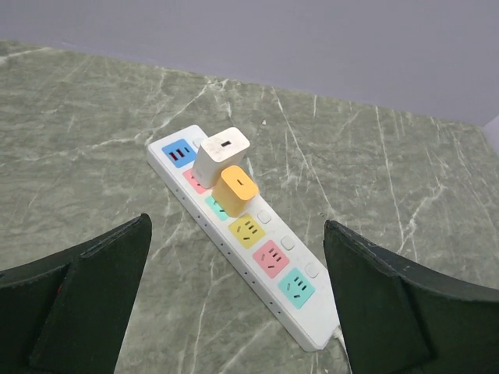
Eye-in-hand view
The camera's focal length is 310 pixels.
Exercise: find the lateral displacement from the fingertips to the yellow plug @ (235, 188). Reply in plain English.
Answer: Looks like 1.0 centimetres left.
